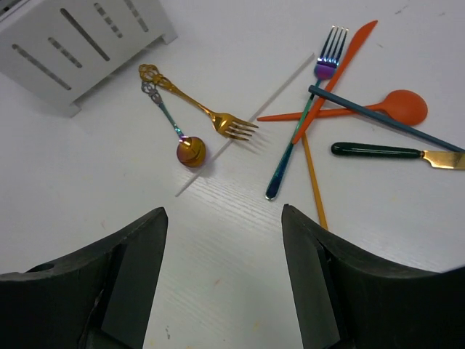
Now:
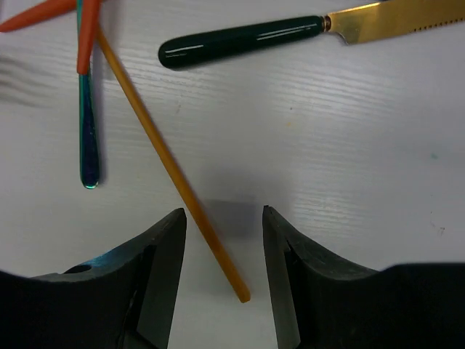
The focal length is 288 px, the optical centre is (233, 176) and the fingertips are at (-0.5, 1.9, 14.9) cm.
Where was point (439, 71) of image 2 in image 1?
out of view
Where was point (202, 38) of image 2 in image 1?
[353, 145]
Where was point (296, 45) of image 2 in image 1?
[403, 161]
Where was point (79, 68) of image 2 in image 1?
[292, 140]
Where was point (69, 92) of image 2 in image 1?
[276, 152]
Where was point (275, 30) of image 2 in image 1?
[392, 150]
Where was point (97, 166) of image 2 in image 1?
[277, 188]
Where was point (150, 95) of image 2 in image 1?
[318, 165]
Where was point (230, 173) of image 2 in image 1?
[351, 216]
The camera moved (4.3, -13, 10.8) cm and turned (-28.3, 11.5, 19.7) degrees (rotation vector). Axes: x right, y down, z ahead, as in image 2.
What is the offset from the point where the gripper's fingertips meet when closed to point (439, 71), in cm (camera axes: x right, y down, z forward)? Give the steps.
Same point in image 1: out of view, so can't triangulate
Depth: about 14.8 cm
Right of the camera: about 10.7 cm
Down from the camera: about -5.5 cm
Offset = (right, down, depth) - fingertips = (10.7, -5.5, 14.8) - (-0.5, 1.9, 14.9) = (11.2, -7.4, -0.1) cm
Would closing now pinch that exact spot? no
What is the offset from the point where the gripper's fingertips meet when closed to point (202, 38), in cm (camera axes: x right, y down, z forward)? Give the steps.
Same point in image 1: (353, 145)
Lens distortion: small
Corrected for the turn = (353, 145) rotated by (28.3, -11.5, -19.7) degrees = (262, -50)
Parallax in y = -50 - 38 = -88 px
Pixels from centre = -50 - 176 = -226 px
Depth = (focal length * move down - pixels from centre * move ahead) / parallax = (288 * (-13) - (-226) * 10.8) / (-88) = (-3744 - (-2440.8)) / (-88) = -1303.2 / (-88) = 14.8 cm
Right of the camera = (x - centre x) * depth / focal length = (202 - 233) * 14.8 / 288 = -1.6 cm
Down from the camera = (y - centre y) * depth / focal length = (38 - 176) * 14.8 / 288 = -7.1 cm
Offset = (right, down, depth) - fingertips = (-1.6, -7.1, 14.8) - (-0.5, 1.9, 14.9) = (-1.1, -9.0, -0.1) cm
Would closing now pinch that exact spot? no
